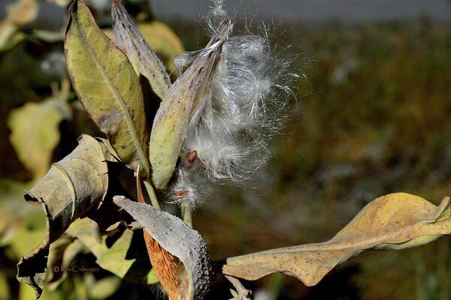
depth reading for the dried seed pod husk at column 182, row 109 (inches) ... 17.4
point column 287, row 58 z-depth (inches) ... 19.6
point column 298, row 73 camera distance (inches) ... 19.7
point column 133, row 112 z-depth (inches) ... 17.3
